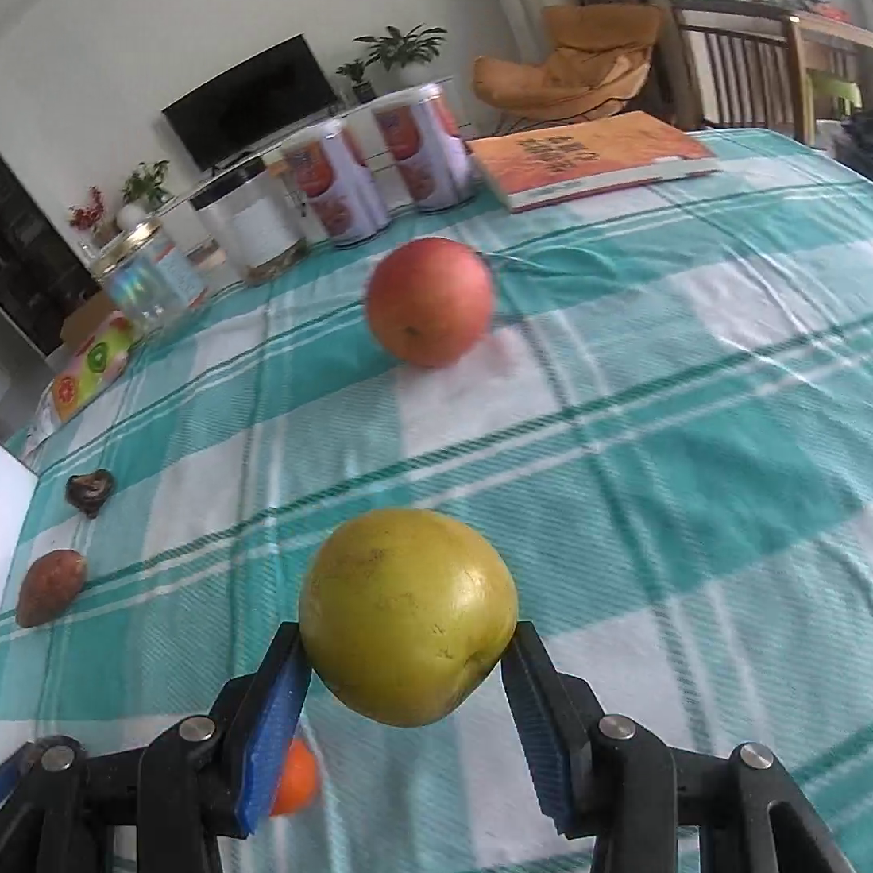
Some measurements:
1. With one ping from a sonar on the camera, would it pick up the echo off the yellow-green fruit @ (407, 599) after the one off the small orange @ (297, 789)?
No
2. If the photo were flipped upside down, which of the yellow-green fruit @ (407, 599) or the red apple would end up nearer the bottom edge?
The red apple
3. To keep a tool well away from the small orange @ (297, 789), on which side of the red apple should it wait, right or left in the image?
Right
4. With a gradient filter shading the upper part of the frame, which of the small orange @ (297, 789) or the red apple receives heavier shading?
The red apple
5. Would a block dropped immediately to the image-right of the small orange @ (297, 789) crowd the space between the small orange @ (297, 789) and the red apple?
Yes
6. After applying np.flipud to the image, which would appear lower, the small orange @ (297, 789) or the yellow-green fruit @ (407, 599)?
The yellow-green fruit
